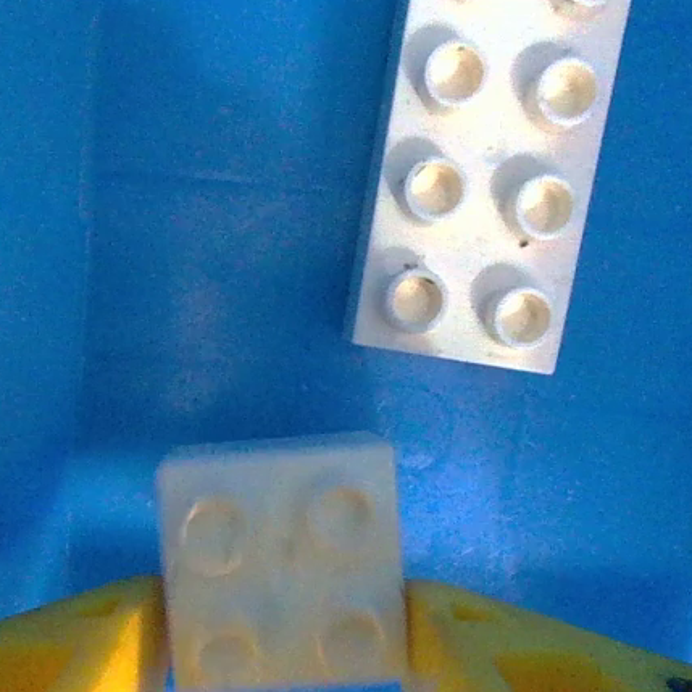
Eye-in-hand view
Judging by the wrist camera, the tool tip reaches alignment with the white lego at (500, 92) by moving up.
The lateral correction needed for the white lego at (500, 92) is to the right.
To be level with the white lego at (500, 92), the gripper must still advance three centimetres.
